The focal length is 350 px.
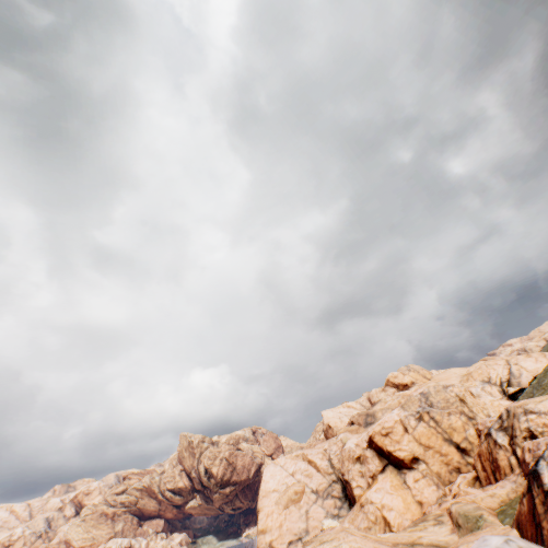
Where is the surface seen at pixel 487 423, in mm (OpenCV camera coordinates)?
(29312, 20690, 44704)

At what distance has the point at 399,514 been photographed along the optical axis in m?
49.0

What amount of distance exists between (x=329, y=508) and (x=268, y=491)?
494 inches

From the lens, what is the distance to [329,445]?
7106 centimetres

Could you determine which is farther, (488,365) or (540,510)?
(488,365)

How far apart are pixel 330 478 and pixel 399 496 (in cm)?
1739

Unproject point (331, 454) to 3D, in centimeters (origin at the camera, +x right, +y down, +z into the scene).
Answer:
(1220, 3727, 6876)

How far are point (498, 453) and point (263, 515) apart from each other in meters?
45.6

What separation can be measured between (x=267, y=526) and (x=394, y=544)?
4557 centimetres

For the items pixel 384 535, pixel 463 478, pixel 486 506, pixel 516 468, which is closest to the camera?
pixel 486 506

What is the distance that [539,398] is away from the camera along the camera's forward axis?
3758 cm

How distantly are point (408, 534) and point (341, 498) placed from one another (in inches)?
1544

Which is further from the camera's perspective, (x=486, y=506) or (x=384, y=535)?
(x=384, y=535)

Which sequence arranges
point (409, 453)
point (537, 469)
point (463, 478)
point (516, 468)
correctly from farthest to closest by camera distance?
point (409, 453), point (463, 478), point (516, 468), point (537, 469)

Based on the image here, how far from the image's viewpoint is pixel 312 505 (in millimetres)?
63826

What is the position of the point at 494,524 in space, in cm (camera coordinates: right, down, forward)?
(1703, 1932, 2461)

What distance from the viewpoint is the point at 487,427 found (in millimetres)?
43129

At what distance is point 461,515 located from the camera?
26856mm

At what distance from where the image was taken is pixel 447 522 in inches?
1163

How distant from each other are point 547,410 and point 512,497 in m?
10.7

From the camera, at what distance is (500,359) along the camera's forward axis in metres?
73.7

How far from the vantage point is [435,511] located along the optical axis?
106 feet

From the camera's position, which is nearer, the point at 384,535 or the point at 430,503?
the point at 384,535
